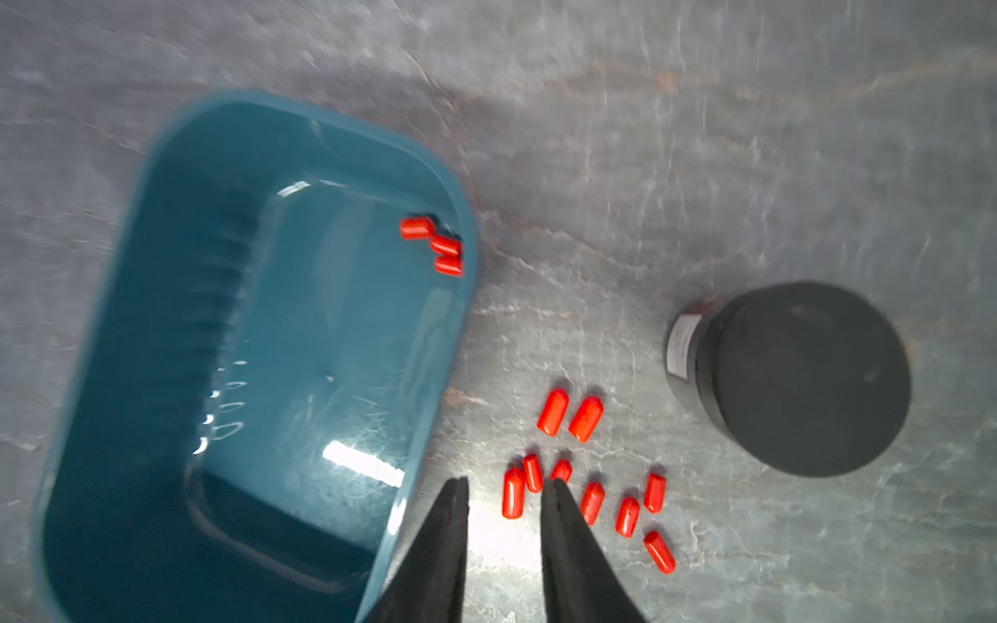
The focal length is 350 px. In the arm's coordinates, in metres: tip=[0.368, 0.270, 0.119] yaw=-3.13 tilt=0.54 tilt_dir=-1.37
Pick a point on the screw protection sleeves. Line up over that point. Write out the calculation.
Screw protection sleeves: at (553, 410)
Where the gripper would land: (523, 410)
Gap right in the picture: about 0.016 m
Gap up in the picture: about 0.002 m
Picture right, in the arm's axes = (cos(yaw), sin(yaw)) = (cos(-3.13), sin(-3.13)) = (-1.000, -0.012)
Picture up, in the arm's axes = (-sin(yaw), cos(yaw)) = (0.012, -1.000)
Move = gap right * picture right + gap up * picture up = 0.016 * (-1.000, -0.012) + 0.002 * (0.012, -1.000) = (-0.016, -0.002) m
Goal = tip + move = (0.368, 0.270) + (-0.016, -0.002) = (0.352, 0.268) m
Length of the move = sqrt((-0.016)^2 + (-0.002)^2) = 0.016 m
Lined up to begin with (within 0.02 m)? 0.016 < 0.02, so yes
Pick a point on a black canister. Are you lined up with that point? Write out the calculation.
Black canister: at (809, 377)
Where the gripper would land: (523, 410)
Gap right in the picture: about 0.109 m
Gap up in the picture: about 0.027 m
Picture right, in the arm's axes = (cos(yaw), sin(yaw)) = (cos(-3.13), sin(-3.13)) = (-1.000, -0.012)
Picture up, in the arm's axes = (-sin(yaw), cos(yaw)) = (0.012, -1.000)
Move = gap right * picture right + gap up * picture up = 0.109 * (-1.000, -0.012) + 0.027 * (0.012, -1.000) = (-0.109, -0.028) m
Goal = tip + move = (0.368, 0.270) + (-0.109, -0.028) = (0.259, 0.242) m
Length of the move = sqrt((-0.109)^2 + (-0.028)^2) = 0.113 m
Lined up (within 0.02 m)? 0.113 >= 0.02, so no
